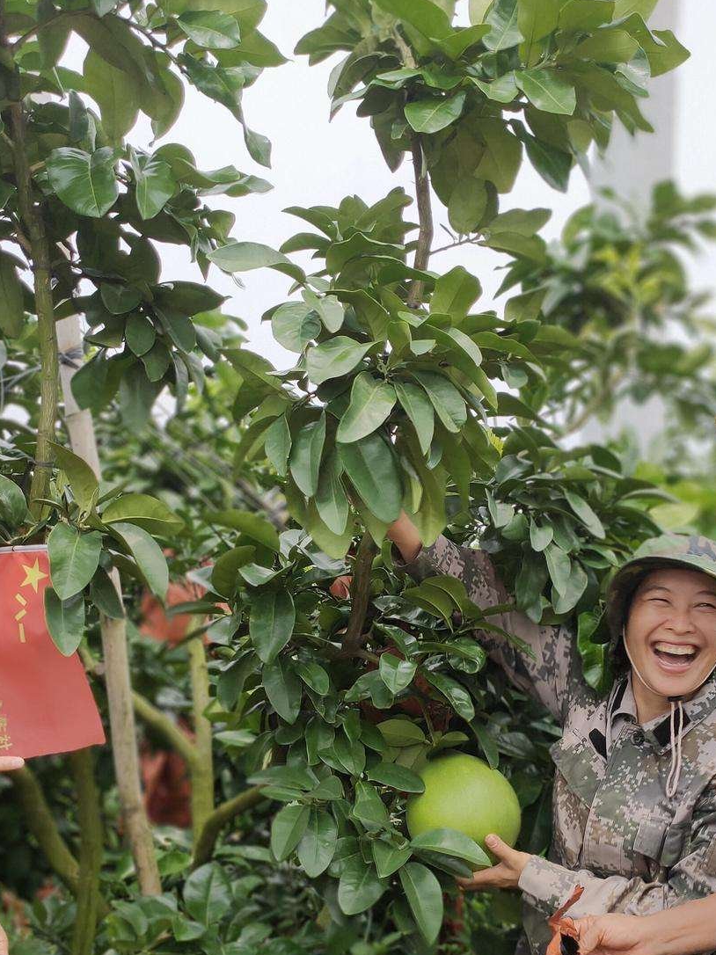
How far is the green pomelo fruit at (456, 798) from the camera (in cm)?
208.2
